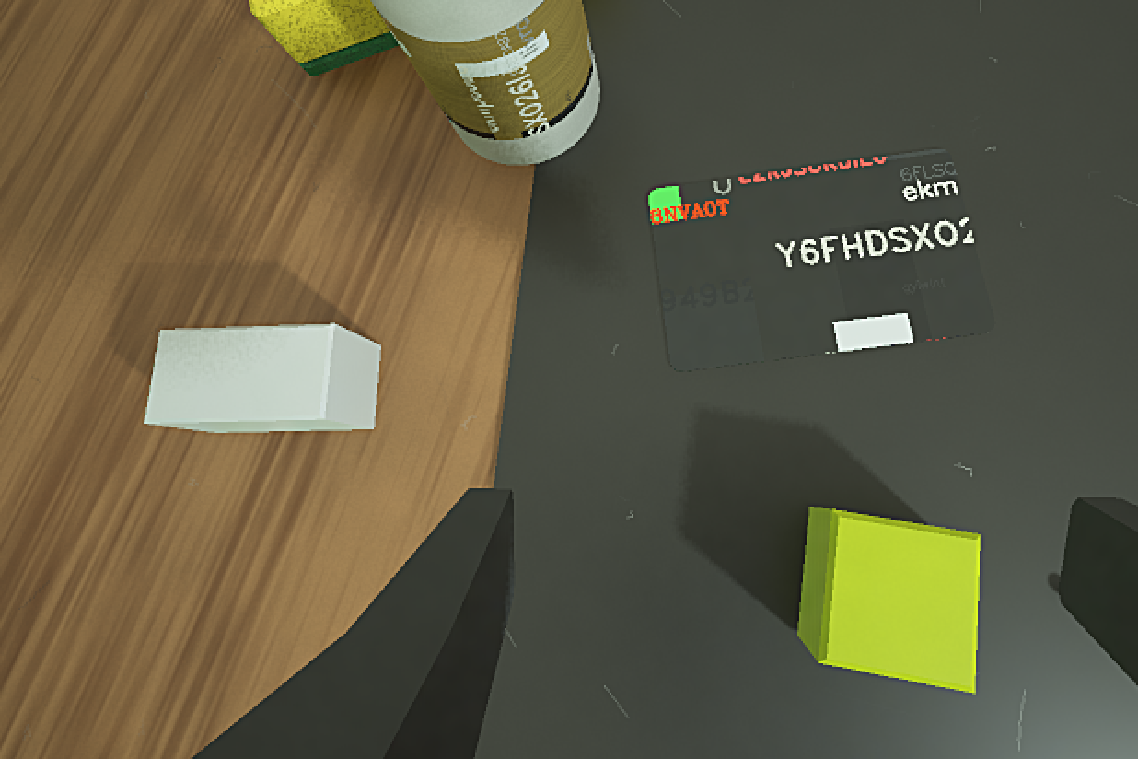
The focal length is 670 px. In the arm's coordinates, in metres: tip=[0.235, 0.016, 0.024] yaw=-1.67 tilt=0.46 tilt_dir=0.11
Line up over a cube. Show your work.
Cube: at (892, 597)
Where the gripper would land: (745, 520)
Error right in the image ≈ 0.026 m
Error up in the image ≈ -0.013 m
Image right, in the arm's axes = (cos(yaw), sin(yaw)) = (cos(-1.67), sin(-1.67)) = (-0.099, -0.995)
Image up, in the arm's axes = (-sin(yaw), cos(yaw)) = (0.995, -0.099)
Move = error right × image right + error up × image up = 0.026 × (-0.099, -0.995) + (-0.013) × (0.995, -0.099) = (-0.016, -0.025) m
New position = tip + move = (0.235, 0.016) + (-0.016, -0.025) = (0.219, -0.009) m
Distance to move = √((-0.016)² + (-0.025)²) = 0.030 m
Lined up before the move (within 0.02 m)? 0.030 ≥ 0.02, so no
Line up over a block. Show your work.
Block: at (264, 380)
Where the gripper would land: (745, 520)
Error right in the image ≈ -0.117 m
Error up in the image ≈ 0.032 m
Image right, in the arm's axes = (cos(yaw), sin(yaw)) = (cos(-1.67), sin(-1.67)) = (-0.099, -0.995)
Image up, in the arm's axes = (-sin(yaw), cos(yaw)) = (0.995, -0.099)
Move = error right × image right + error up × image up = -0.117 × (-0.099, -0.995) + 0.032 × (0.995, -0.099) = (0.043, 0.113) m
New position = tip + move = (0.235, 0.016) + (0.043, 0.113) = (0.278, 0.129) m
Distance to move = √(0.043² + 0.113²) = 0.121 m
Lined up before the move (within 0.02 m)? 0.121 ≥ 0.02, so no
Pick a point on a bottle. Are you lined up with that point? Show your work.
Bottle: at (479, 2)
Where the gripper would land: (745, 520)
Error right in the image ≈ -0.055 m
Error up in the image ≈ 0.102 m
Image right, in the arm's axes = (cos(yaw), sin(yaw)) = (cos(-1.67), sin(-1.67)) = (-0.099, -0.995)
Image up, in the arm's axes = (-sin(yaw), cos(yaw)) = (0.995, -0.099)
Move = error right × image right + error up × image up = -0.055 × (-0.099, -0.995) + 0.102 × (0.995, -0.099) = (0.107, 0.045) m
New position = tip + move = (0.235, 0.016) + (0.107, 0.045) = (0.342, 0.061) m
Distance to move = √(0.107² + 0.045²) = 0.116 m
Lined up (within 0.02 m)? 0.116 ≥ 0.02, so no
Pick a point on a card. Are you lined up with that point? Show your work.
Card: at (816, 262)
Where the gripper would land: (745, 520)
Error right in the image ≈ 0.021 m
Error up in the image ≈ 0.068 m
Image right, in the arm's axes = (cos(yaw), sin(yaw)) = (cos(-1.67), sin(-1.67)) = (-0.099, -0.995)
Image up, in the arm's axes = (-sin(yaw), cos(yaw)) = (0.995, -0.099)
Move = error right × image right + error up × image up = 0.021 × (-0.099, -0.995) + 0.068 × (0.995, -0.099) = (0.066, -0.028) m
New position = tip + move = (0.235, 0.016) + (0.066, -0.028) = (0.301, -0.012) m
Distance to move = √(0.066² + (-0.028)²) = 0.072 m
Lined up (within 0.02 m)? 0.072 ≥ 0.02, so no
